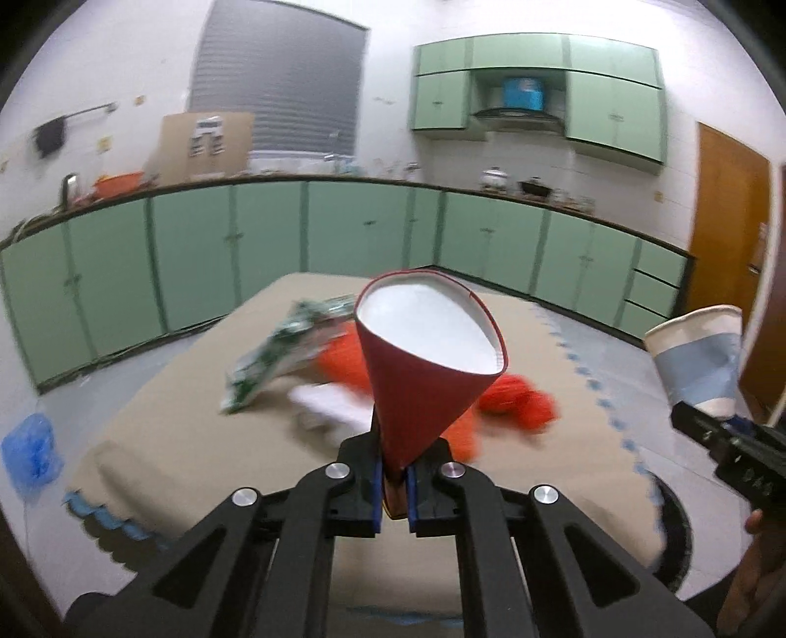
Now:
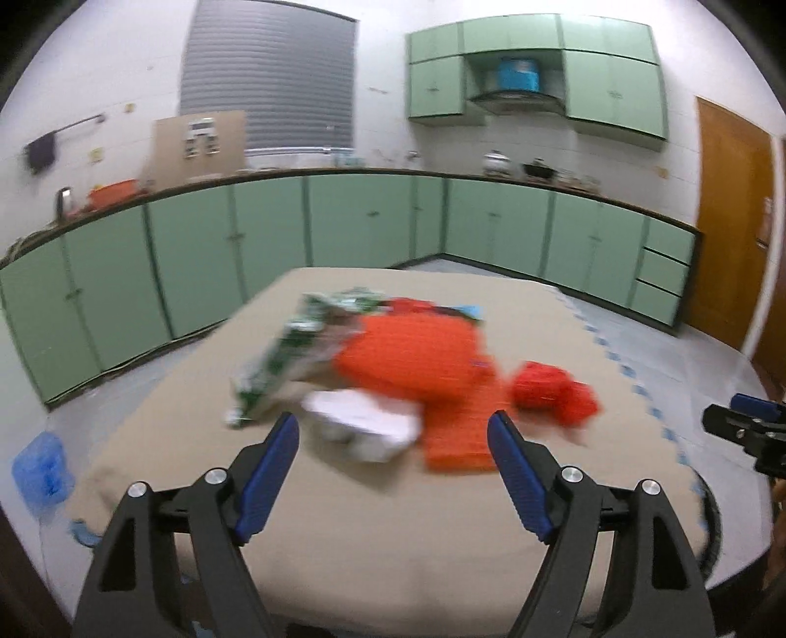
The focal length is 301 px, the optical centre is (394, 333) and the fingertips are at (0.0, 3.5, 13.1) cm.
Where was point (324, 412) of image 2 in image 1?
[307, 403]
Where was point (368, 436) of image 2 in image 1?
[343, 426]
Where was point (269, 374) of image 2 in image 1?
[261, 368]
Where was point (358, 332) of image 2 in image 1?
[342, 335]
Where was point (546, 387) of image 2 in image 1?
[506, 393]
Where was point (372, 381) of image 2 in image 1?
[351, 378]
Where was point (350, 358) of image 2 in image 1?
[334, 357]
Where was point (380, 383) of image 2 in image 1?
[358, 380]
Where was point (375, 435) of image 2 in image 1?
[349, 425]
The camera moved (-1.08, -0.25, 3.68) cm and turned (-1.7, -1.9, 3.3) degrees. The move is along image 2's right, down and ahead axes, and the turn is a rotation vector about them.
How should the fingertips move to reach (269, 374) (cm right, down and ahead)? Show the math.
In image 1: (261, 368)
Lens distortion: too large to triangulate
Depth ~ 21.4 cm
Right of the camera ~ -9.5 cm
Down from the camera ~ 3.1 cm
From the fingertips = (right, down, depth) - fingertips = (-9.5, 3.1, 21.4) - (0.0, 3.5, 13.1) = (-9.5, -0.4, 8.3) cm
If I closed now, would that point be between the fingertips? no
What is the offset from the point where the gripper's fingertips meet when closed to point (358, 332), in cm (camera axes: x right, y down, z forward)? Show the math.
In image 1: (342, 335)
Lens distortion: small
Corrected for the turn = (342, 335) rotated by (1.7, 1.9, -3.3) degrees = (352, 329)
Shift in x = 352 - 358 = -6 px, too small to triangulate
Depth ~ 24.2 cm
Right of the camera = (x - centre x) * depth / focal length = (358 - 394) * 24.2 / 301 = -2.9 cm
Down from the camera = (y - centre y) * depth / focal length = (332 - 333) * 24.2 / 301 = -0.1 cm
From the fingertips = (right, down, depth) - fingertips = (-2.9, -0.1, 24.2) - (0.0, 3.5, 13.1) = (-2.9, -3.6, 11.1) cm
If I closed now, would that point be between the fingertips? no
